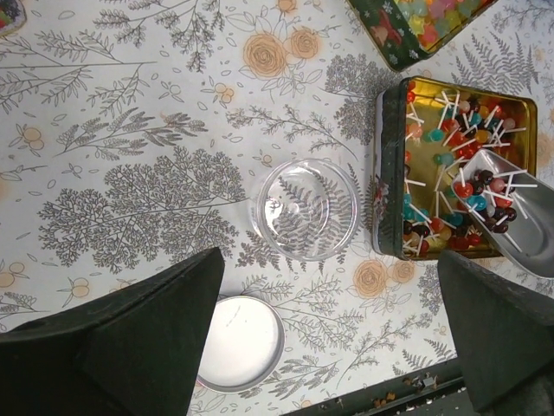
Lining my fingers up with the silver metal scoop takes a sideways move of 21 cm to the right.
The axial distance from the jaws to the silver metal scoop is 14 cm.
